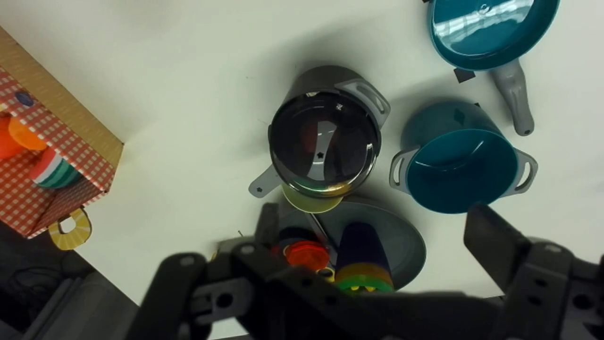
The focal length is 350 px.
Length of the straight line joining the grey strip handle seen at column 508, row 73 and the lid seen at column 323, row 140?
approx 20.6 cm

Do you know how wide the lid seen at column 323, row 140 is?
Around 11.2 cm, I'd say.

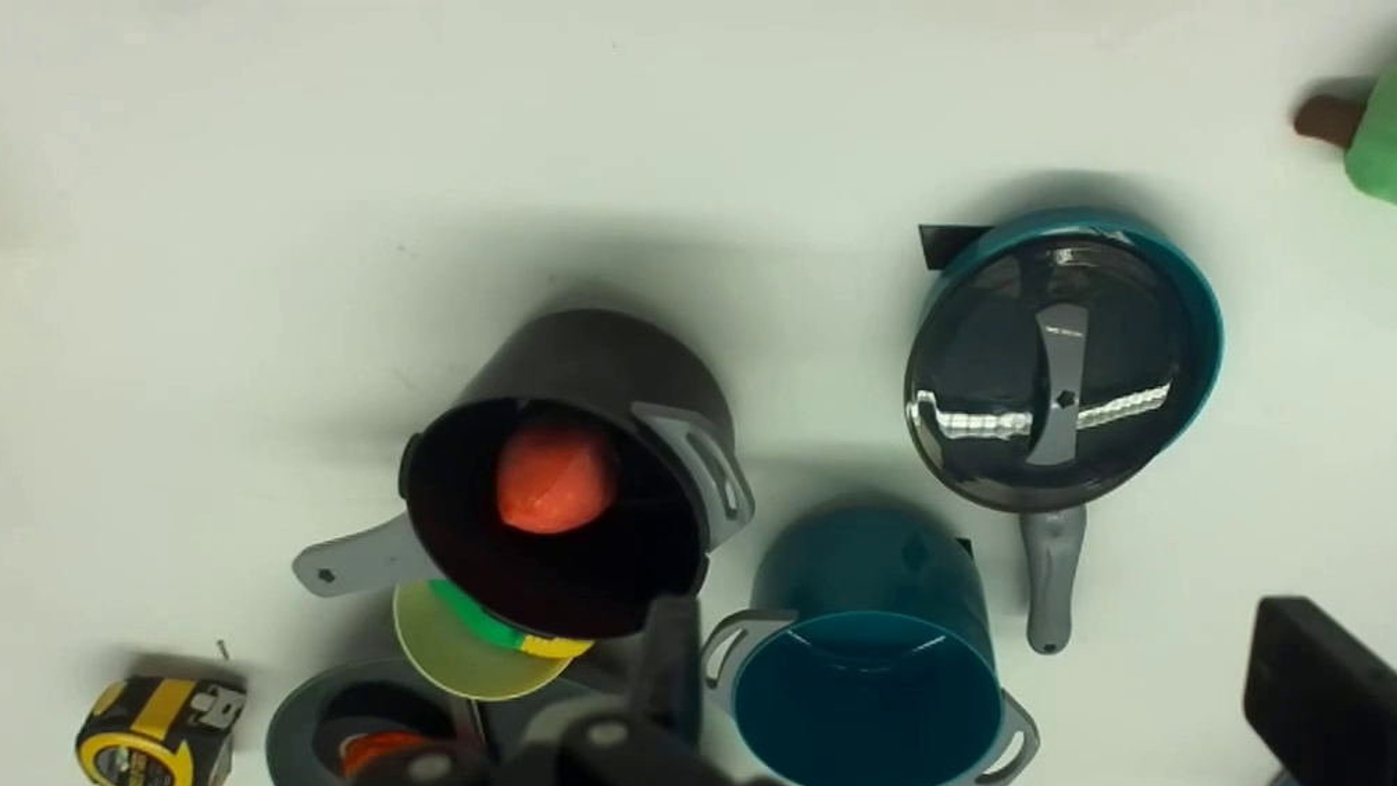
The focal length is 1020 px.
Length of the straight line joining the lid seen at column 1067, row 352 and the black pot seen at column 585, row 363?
approx 17.6 cm

